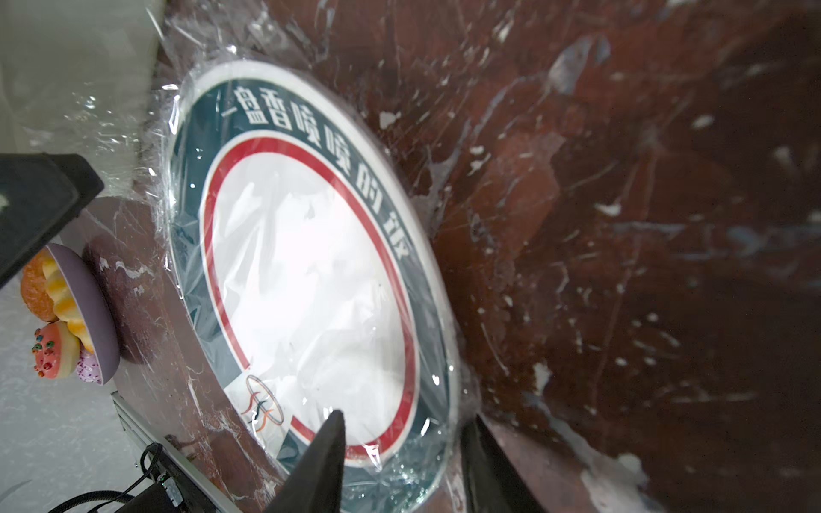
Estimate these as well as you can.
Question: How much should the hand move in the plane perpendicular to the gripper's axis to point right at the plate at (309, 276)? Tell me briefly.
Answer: Move the gripper 0.040 m left and 0.027 m up.

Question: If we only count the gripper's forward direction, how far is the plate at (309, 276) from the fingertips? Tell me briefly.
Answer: Roughly 0.043 m.

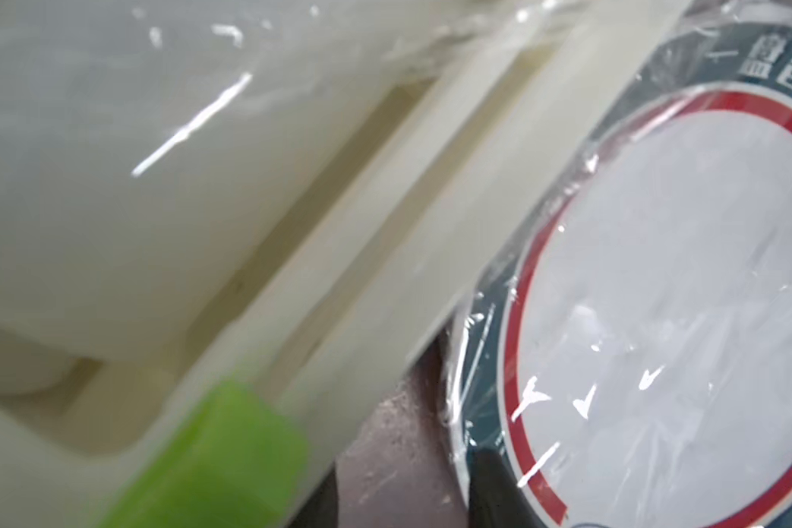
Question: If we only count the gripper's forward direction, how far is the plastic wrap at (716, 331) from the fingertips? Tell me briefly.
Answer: Roughly 0.064 m.

